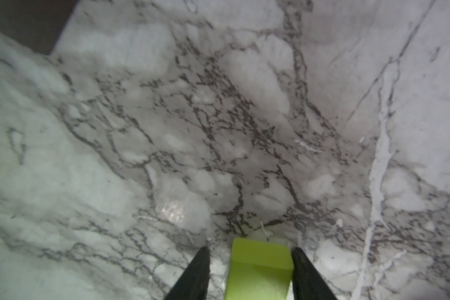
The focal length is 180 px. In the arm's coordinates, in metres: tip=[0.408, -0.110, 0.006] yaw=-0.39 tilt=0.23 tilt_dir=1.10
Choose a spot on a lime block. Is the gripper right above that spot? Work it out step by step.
Lime block: pixel (258, 276)
Where the gripper would land: (248, 259)
Error right in the image ≈ 0.003 m
Error up in the image ≈ 0.005 m, after correcting for the viewing angle (in raw pixels, the point is below the landing spot)
Image right, in the arm's axes = (cos(yaw), sin(yaw)) = (cos(-0.39), sin(-0.39)) = (0.925, -0.380)
Image up, in the arm's axes = (-sin(yaw), cos(yaw)) = (0.380, 0.925)
Move = error right × image right + error up × image up = 0.003 × (0.925, -0.380) + 0.005 × (0.380, 0.925) = (0.005, 0.003) m
Goal = tip + move = (0.408, -0.110) + (0.005, 0.003) = (0.413, -0.107) m
Length of the move = √(0.005² + 0.003²) = 0.006 m
Lined up (within 0.02 m)? 0.006 < 0.02, so yes
